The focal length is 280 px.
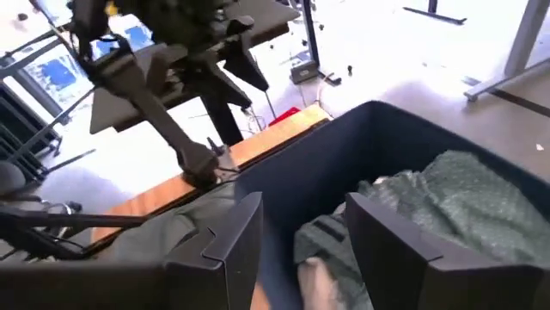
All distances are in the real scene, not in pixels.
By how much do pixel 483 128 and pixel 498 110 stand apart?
19.6 centimetres

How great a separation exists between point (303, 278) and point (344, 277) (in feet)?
0.221

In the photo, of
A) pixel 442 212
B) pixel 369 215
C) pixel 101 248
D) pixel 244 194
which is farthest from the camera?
pixel 101 248

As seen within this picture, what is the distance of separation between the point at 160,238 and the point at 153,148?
184.1 centimetres

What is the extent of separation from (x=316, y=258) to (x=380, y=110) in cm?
25.5

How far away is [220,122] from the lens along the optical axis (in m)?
1.035

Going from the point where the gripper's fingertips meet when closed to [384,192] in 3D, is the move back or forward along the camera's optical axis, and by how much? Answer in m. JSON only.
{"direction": "forward", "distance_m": 0.243}

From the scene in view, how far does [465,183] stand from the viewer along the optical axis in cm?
33.2

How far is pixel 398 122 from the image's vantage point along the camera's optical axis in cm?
43.7

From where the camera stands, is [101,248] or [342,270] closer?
[342,270]

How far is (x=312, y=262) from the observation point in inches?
14.91

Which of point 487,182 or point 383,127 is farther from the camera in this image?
point 383,127

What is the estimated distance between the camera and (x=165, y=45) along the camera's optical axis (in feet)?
1.111

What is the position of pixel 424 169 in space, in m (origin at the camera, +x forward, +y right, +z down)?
(0.381, 0.203, 0.018)

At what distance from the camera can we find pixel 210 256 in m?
0.060

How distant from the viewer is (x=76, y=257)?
25.36 inches

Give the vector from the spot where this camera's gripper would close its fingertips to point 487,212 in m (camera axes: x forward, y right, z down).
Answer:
(0.187, 0.215, 0.041)

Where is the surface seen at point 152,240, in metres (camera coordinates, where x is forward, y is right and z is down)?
(0.629, -0.283, 0.191)

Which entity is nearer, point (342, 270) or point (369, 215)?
point (369, 215)

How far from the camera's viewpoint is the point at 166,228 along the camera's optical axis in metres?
0.643

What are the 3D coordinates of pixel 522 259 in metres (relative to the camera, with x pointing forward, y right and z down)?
(0.263, 0.233, 0.098)

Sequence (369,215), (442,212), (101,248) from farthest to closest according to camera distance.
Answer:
(101,248), (442,212), (369,215)

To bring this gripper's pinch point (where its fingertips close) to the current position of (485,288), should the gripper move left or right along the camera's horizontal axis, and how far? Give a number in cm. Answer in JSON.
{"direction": "right", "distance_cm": 2.2}

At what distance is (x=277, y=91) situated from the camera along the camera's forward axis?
2.452m

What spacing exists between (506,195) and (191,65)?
0.379 m

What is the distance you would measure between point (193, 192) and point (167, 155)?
1.538 metres

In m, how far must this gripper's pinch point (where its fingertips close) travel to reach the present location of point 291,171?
0.342
